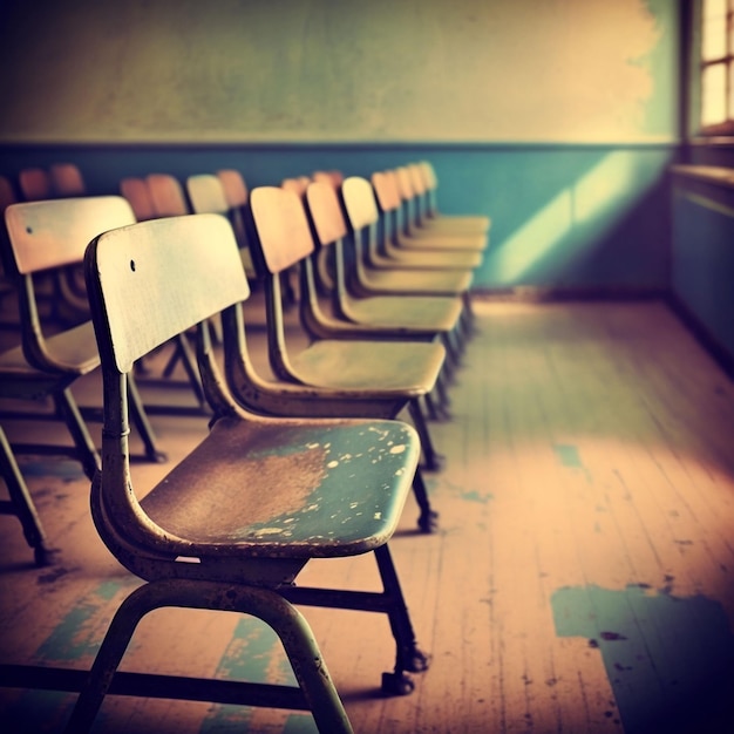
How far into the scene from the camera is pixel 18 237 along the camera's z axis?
229 centimetres

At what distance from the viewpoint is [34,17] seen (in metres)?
5.84

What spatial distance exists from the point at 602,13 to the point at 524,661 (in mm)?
4570

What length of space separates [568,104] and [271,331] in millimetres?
4001

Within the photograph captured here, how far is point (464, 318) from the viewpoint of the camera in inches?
193

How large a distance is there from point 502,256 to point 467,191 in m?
0.45

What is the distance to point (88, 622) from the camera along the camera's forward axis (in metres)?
1.92

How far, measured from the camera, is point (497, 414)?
3.36 meters

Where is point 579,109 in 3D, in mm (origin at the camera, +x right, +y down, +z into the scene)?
(1251, -1513, 5535)

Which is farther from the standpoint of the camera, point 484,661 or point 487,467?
point 487,467

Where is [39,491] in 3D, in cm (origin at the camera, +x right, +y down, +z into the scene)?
(-93, 35, 267)

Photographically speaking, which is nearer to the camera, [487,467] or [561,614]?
[561,614]

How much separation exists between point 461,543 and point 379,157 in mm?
3888

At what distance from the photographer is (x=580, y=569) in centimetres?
209

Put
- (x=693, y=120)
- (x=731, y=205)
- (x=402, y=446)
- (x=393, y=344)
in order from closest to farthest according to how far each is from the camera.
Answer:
(x=402, y=446) < (x=393, y=344) < (x=731, y=205) < (x=693, y=120)

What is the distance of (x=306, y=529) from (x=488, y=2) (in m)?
4.86

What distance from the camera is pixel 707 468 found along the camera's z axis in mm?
2721

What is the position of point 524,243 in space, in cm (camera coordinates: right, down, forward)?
(96, -75, 574)

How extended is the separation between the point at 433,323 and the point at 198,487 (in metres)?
1.36

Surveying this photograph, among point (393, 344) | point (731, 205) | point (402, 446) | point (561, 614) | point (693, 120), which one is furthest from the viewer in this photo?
point (693, 120)

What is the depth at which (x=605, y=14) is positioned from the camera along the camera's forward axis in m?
5.36

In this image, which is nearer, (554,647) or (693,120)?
(554,647)

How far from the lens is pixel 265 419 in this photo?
174 cm
